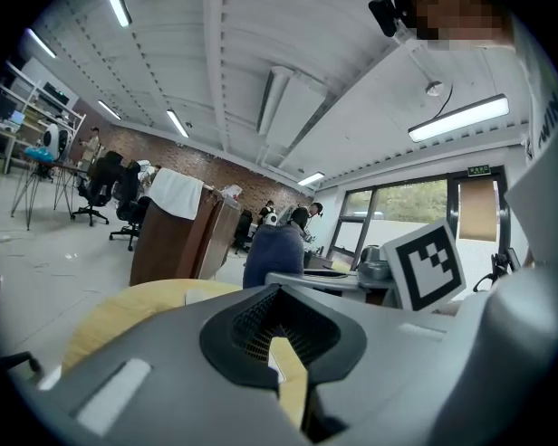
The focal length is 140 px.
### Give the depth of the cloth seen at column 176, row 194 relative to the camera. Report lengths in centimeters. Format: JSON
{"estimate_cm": 66}

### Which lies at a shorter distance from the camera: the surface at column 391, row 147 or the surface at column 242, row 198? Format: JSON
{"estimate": "surface at column 391, row 147"}

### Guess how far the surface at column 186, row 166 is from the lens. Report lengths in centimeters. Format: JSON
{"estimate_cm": 364}

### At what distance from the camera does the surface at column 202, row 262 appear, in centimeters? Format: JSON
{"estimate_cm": 99}

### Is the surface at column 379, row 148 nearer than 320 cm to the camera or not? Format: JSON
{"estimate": true}

